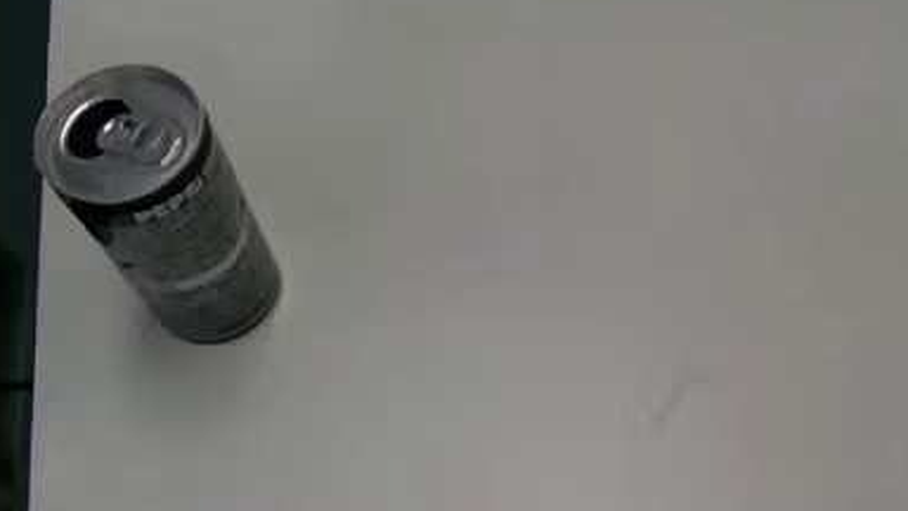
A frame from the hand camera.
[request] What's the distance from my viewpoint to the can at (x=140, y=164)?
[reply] 273 millimeters
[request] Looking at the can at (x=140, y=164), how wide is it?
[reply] 46 millimeters
